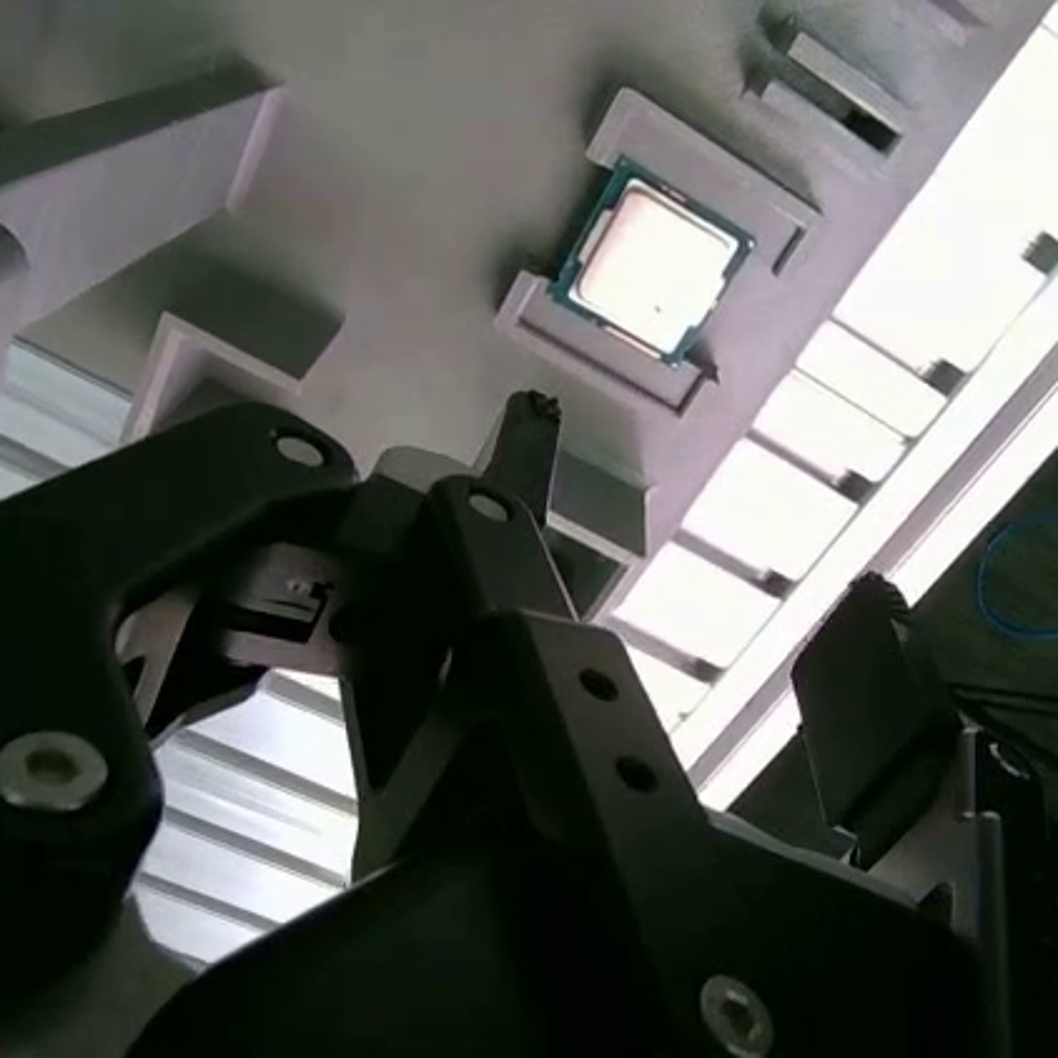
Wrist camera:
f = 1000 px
[request] Could a parallel gripper set to 0.026 m close around the cpu? (Y/N)
[reply] N
